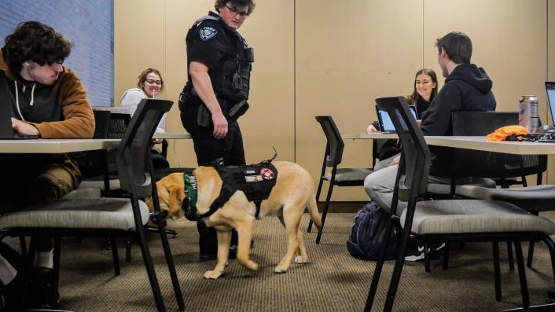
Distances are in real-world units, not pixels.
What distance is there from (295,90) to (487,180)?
87.5 inches

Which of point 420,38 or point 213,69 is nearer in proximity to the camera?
point 213,69

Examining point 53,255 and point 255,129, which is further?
point 255,129

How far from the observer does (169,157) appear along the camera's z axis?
4573 mm

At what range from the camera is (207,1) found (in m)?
4.54

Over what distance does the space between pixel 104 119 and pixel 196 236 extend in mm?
1180

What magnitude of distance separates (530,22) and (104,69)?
13.2 feet

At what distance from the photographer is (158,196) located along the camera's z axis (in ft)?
6.92

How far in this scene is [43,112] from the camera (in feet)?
6.44

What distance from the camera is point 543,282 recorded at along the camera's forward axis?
2.35 meters

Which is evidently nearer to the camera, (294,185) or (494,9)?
(294,185)

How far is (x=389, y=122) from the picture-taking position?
356 cm

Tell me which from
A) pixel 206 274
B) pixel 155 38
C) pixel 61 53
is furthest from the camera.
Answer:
pixel 155 38

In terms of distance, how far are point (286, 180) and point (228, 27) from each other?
2.85ft

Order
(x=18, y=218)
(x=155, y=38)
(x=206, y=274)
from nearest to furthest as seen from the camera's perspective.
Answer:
(x=18, y=218), (x=206, y=274), (x=155, y=38)

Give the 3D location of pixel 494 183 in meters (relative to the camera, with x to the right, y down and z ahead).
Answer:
(1.18, 0.15, 2.71)

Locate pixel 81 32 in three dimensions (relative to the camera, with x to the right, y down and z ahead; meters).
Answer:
(-1.59, -1.00, 3.96)

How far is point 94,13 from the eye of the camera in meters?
4.24

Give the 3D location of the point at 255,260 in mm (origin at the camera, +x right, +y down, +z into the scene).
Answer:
(-120, 579, 2731)

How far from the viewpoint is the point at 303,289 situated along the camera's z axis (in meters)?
2.20

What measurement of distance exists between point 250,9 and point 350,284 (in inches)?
59.7

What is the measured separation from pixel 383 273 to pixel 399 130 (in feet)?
3.34

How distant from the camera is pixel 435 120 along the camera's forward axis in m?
2.48
